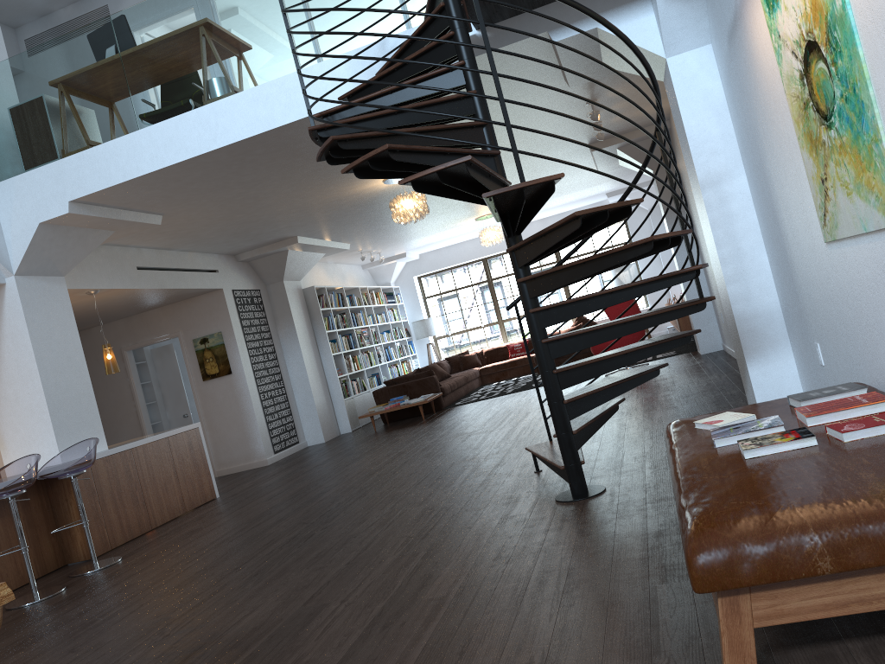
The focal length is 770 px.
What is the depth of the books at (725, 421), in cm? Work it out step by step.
Endpoints: (695, 427), (754, 414)
Actual size ~ 24.7 cm
Size in the image = sqrt((754 - 695)**2 + (427 - 414)**2) = 60 px
Distance = focal length * actual size / size in the image = 770 * 24.7 / 60 = 317.0 cm
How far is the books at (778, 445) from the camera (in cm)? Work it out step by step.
Endpoints: (740, 450), (814, 435)
Actual size ~ 25.2 cm
Size in the image = sqrt((814 - 740)**2 + (450 - 435)**2) = 76 px
Distance = focal length * actual size / size in the image = 770 * 25.2 / 76 = 255.3 cm
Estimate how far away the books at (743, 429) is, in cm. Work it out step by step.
Endpoints: (713, 440), (783, 422)
Actual size ~ 26.5 cm
Size in the image = sqrt((783 - 713)**2 + (440 - 422)**2) = 72 px
Distance = focal length * actual size / size in the image = 770 * 26.5 / 72 = 283.4 cm
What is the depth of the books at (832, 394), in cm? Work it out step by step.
Endpoints: (789, 401), (866, 386)
Actual size ~ 31.5 cm
Size in the image = sqrt((866 - 789)**2 + (401 - 386)**2) = 78 px
Distance = focal length * actual size / size in the image = 770 * 31.5 / 78 = 311.0 cm
